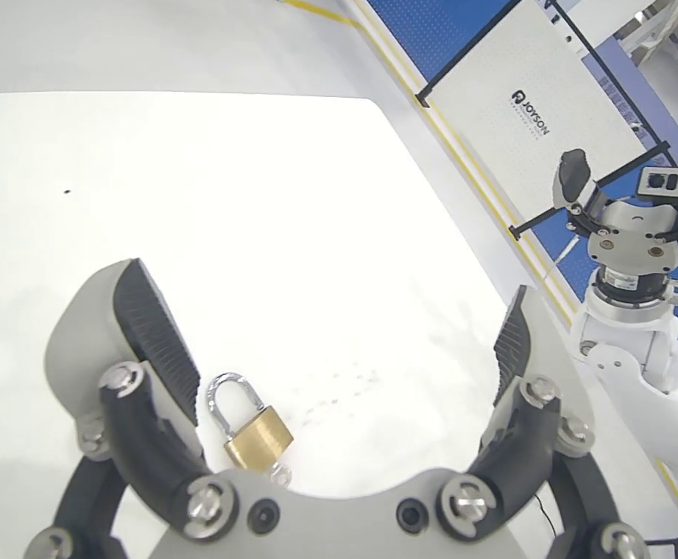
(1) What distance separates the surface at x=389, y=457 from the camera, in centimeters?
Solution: 34.8 centimeters
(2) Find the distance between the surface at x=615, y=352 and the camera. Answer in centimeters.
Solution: 35.7 centimeters
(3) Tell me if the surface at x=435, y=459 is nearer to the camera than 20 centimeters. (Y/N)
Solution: N
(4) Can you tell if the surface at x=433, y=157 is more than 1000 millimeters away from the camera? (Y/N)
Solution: Y
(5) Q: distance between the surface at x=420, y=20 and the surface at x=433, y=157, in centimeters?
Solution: 117.5 centimeters
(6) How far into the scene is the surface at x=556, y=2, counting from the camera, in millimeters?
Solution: 2190 millimeters
